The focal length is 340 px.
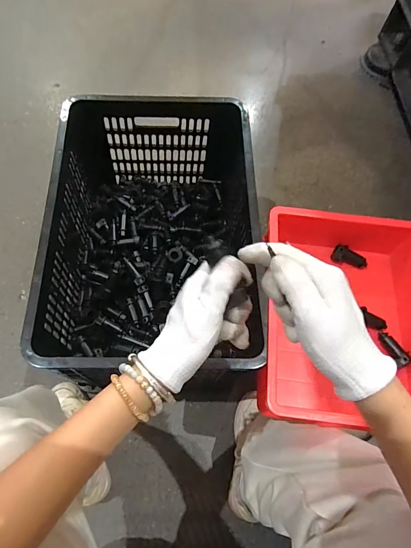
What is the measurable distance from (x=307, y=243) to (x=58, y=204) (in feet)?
1.603

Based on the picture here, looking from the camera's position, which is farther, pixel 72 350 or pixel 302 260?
pixel 72 350

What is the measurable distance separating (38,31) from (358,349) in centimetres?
153.3

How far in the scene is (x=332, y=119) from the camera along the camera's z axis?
1191 mm

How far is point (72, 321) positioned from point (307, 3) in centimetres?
158.1

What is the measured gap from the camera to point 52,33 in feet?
4.089

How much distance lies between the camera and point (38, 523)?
0.770 ft

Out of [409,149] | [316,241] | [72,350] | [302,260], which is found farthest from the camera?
[409,149]

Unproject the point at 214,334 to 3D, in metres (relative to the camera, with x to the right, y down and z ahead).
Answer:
(0.007, 0.051, 0.283)

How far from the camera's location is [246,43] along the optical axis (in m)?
1.351

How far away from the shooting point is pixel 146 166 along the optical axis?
849mm

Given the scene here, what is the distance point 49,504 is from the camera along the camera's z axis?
0.240m

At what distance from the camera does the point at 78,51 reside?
1213mm

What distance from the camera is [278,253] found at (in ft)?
0.879

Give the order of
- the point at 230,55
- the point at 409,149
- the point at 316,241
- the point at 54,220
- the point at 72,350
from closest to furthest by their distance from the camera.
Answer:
the point at 54,220, the point at 72,350, the point at 316,241, the point at 409,149, the point at 230,55

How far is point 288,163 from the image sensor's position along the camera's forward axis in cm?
107.3

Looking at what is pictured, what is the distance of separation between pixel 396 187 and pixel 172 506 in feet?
3.454

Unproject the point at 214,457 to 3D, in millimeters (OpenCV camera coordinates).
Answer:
(19, 391, 711)

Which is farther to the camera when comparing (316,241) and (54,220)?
(316,241)

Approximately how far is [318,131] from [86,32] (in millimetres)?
902

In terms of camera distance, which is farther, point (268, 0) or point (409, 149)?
point (268, 0)

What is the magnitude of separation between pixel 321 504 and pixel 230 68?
1336 millimetres

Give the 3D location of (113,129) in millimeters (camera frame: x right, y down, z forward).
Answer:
(-201, -311, 753)
